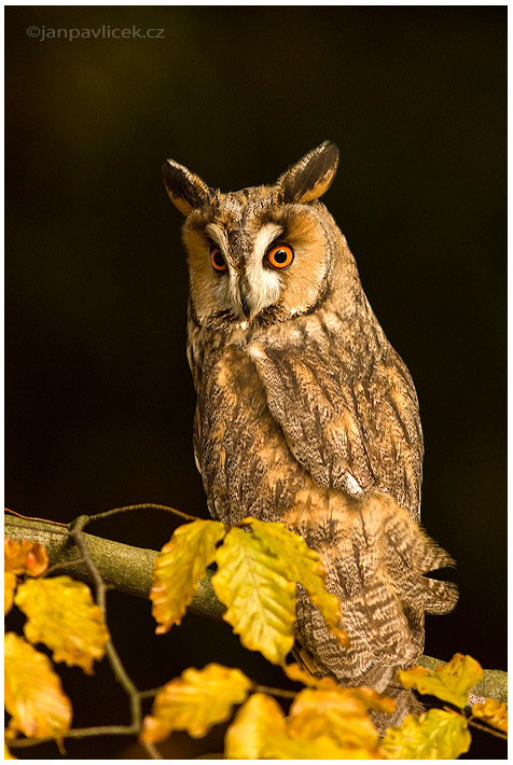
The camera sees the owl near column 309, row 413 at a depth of 62.7 centimeters.
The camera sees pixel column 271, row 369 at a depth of 64.0 centimeters.
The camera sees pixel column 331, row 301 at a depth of 66.0 centimeters.
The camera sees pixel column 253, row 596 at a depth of 43.9 centimeters.
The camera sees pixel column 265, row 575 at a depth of 44.2 centimeters.
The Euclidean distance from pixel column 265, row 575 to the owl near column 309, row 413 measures 19.7 centimeters.
